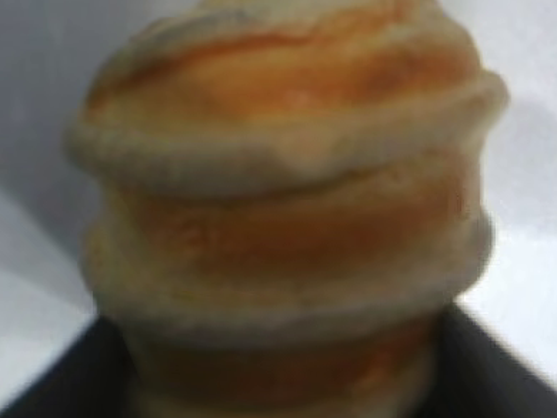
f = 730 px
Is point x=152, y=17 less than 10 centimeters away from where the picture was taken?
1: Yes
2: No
2
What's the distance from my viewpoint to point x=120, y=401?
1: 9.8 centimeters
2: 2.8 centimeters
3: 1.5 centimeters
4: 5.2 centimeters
1
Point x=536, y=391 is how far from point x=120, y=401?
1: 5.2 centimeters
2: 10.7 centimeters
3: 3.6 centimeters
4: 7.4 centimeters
1
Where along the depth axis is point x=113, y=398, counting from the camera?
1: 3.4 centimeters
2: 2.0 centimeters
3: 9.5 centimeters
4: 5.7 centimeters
3
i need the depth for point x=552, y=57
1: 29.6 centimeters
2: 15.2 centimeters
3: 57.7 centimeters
2
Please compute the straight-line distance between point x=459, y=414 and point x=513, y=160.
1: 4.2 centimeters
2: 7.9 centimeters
2
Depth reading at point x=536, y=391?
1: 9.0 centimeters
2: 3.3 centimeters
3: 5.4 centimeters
1
